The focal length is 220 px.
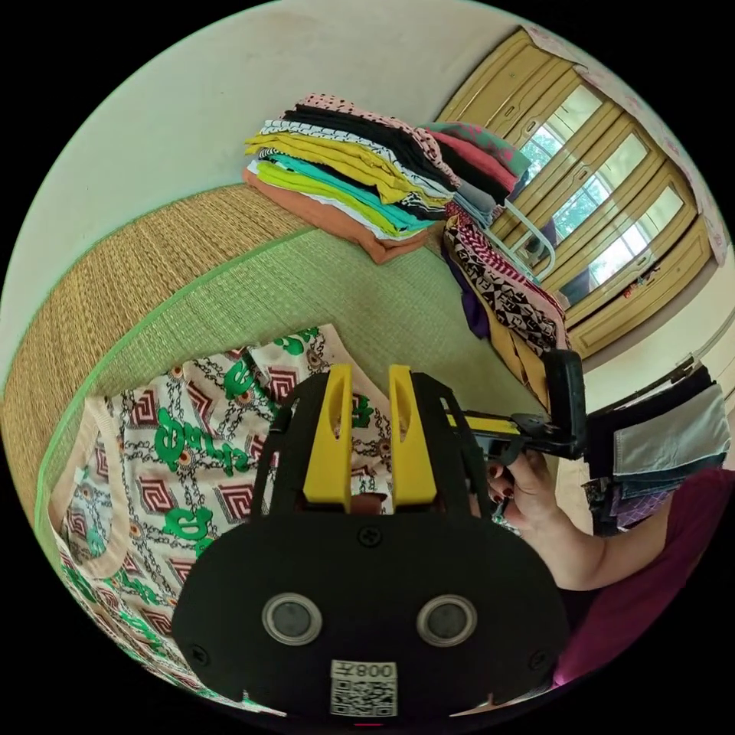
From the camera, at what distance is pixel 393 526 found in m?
0.049

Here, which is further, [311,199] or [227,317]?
[311,199]

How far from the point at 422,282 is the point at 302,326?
1.172 feet

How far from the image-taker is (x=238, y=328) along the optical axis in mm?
285

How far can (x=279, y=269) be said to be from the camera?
36.1 cm

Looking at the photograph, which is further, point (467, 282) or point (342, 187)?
point (467, 282)

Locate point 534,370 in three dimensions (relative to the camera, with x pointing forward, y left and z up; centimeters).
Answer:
(52.4, -47.9, 1.6)

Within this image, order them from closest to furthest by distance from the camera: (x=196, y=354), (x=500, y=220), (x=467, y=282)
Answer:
1. (x=196, y=354)
2. (x=467, y=282)
3. (x=500, y=220)

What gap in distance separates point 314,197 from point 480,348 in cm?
56.5

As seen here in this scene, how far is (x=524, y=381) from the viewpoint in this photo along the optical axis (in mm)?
526

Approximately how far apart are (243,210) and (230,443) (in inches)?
21.36

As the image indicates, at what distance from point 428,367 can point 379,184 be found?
0.359 metres

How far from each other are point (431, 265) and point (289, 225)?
1.383 ft

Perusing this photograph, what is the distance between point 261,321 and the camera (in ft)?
1.007

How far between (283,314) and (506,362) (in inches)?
22.07

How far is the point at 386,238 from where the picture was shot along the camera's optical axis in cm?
42.8

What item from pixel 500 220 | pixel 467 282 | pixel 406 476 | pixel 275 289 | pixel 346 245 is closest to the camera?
pixel 406 476

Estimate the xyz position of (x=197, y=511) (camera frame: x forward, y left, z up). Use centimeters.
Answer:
(16.8, 19.9, -15.6)

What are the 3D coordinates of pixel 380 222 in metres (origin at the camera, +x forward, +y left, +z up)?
(0.383, -0.021, 0.320)

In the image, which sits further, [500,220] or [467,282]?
[500,220]

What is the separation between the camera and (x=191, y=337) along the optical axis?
24.6 centimetres

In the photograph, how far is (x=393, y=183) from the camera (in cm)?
29.4

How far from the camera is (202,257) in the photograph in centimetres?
29.7
